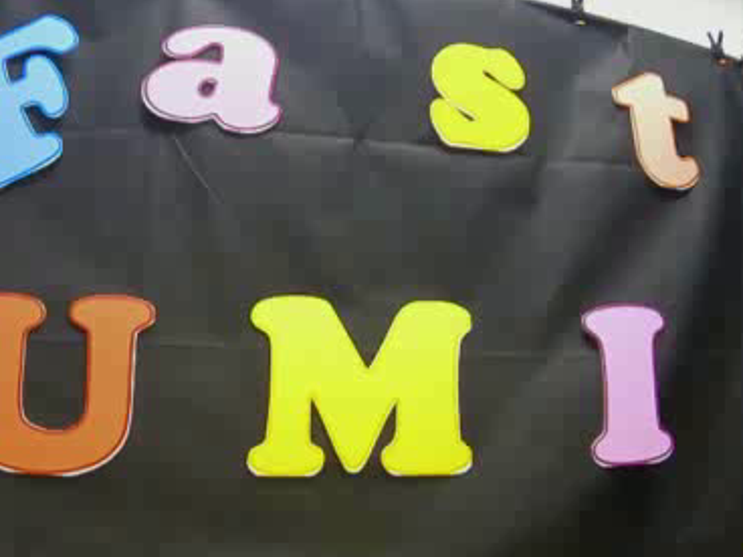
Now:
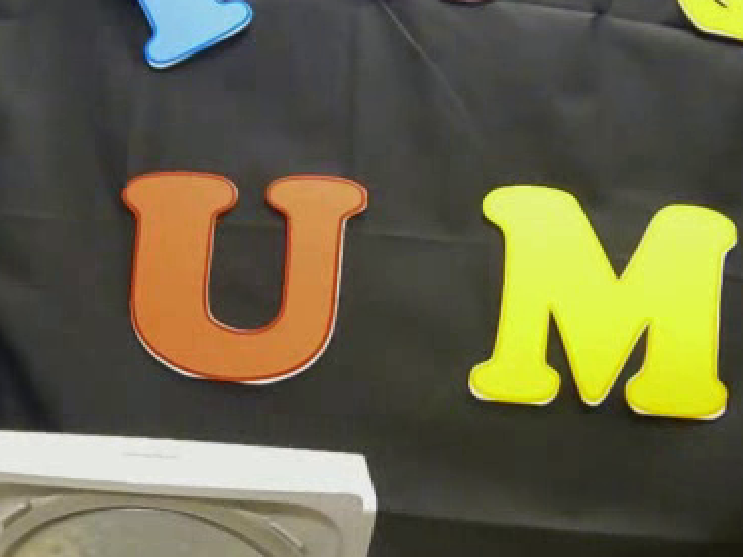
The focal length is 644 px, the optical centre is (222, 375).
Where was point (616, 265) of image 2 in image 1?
[366, 357]
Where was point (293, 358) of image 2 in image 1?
[97, 451]
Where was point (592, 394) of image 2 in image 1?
[353, 463]
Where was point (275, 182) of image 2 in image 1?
[77, 302]
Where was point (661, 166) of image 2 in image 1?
[407, 268]
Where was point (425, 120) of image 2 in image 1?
[204, 242]
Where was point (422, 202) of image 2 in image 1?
[201, 314]
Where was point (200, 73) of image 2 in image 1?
[14, 201]
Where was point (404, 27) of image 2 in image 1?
[191, 159]
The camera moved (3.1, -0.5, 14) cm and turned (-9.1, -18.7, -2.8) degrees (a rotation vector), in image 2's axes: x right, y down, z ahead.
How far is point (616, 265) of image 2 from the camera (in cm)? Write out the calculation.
Match in image 1: (366, 357)
Lens distortion: too large to triangulate
Depth ≈ 65.4 cm
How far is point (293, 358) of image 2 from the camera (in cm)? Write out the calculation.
Match in image 1: (97, 451)
Lens distortion: too large to triangulate
Depth ≈ 79.0 cm
